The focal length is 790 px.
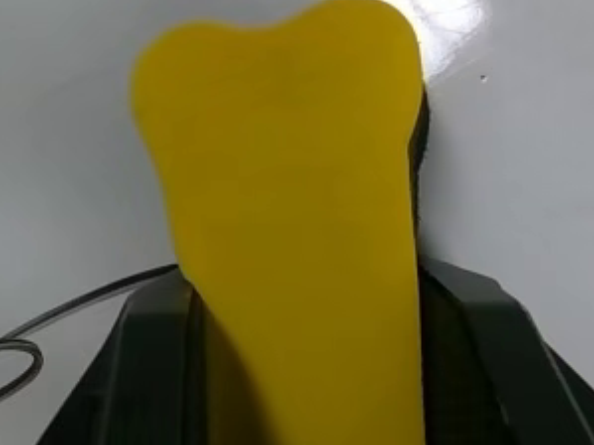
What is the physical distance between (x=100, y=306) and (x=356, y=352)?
47mm

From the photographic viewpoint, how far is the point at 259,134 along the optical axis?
89 millimetres

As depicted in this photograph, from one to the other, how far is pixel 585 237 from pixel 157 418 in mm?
65

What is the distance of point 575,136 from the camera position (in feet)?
0.353

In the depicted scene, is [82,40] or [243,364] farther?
[82,40]

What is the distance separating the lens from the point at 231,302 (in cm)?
8.7

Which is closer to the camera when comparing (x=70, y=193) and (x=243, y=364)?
(x=243, y=364)

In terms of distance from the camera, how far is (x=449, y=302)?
83mm

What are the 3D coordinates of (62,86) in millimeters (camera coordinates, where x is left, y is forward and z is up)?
(37, 122, 22)

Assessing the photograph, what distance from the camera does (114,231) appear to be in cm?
11.7

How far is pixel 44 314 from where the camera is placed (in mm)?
118

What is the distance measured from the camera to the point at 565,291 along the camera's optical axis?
106 millimetres

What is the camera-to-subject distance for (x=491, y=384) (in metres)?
0.072

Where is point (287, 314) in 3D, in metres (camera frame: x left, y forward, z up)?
(0.001, 0.086, -0.010)

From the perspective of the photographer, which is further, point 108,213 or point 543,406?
point 108,213

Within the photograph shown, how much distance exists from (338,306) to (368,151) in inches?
0.69

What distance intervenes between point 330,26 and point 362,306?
32mm

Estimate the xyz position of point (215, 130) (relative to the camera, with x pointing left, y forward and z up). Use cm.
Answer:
(0.9, 9.0, 1.1)

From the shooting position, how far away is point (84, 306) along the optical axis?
0.116 meters

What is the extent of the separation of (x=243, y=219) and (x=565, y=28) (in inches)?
2.11

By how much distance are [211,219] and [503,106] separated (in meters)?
0.046
